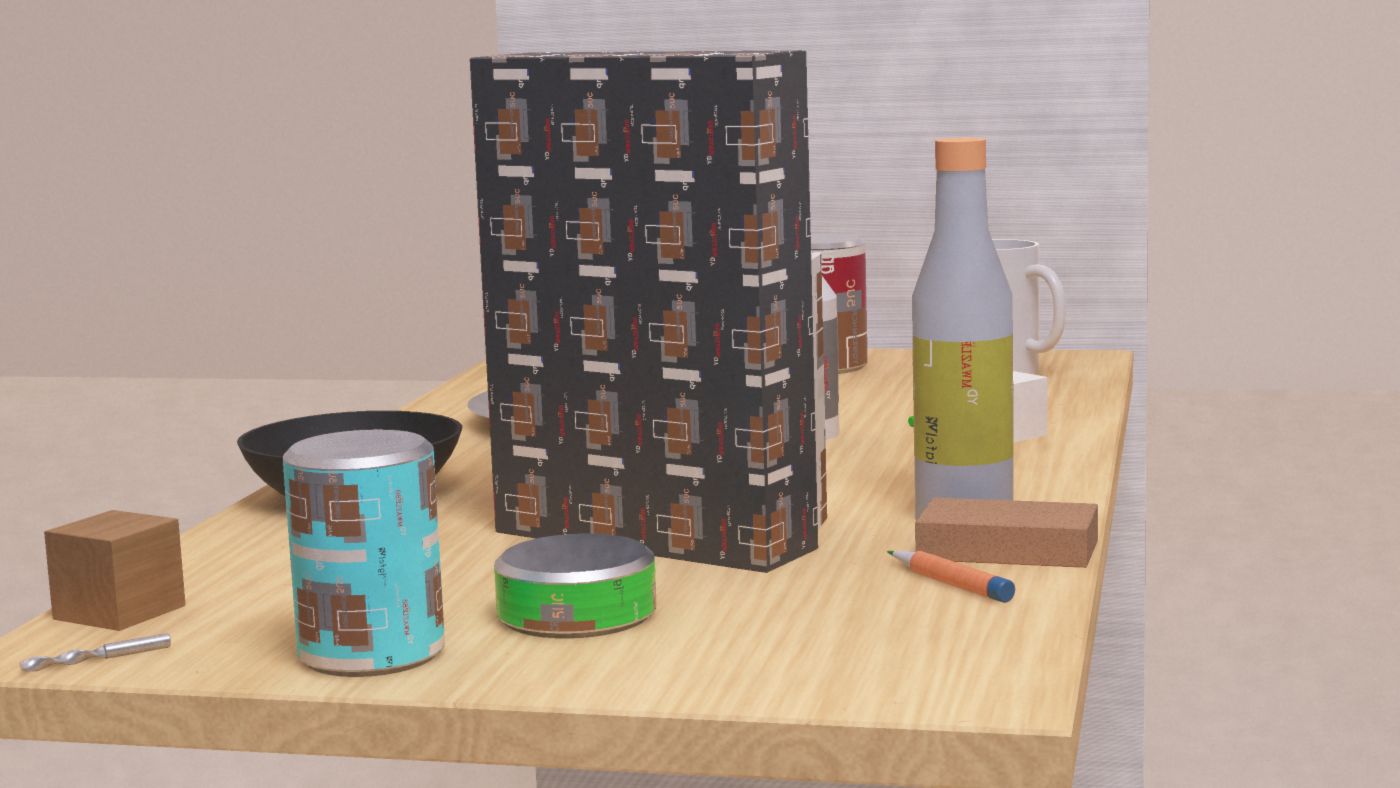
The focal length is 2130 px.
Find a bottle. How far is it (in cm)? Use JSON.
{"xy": [962, 342], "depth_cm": 125.6}
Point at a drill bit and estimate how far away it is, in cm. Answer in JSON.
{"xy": [99, 652], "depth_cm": 108.7}
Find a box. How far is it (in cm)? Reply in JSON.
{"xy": [650, 299], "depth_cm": 121.3}
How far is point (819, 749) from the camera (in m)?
0.97
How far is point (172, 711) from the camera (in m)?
1.04
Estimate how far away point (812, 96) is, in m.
1.91
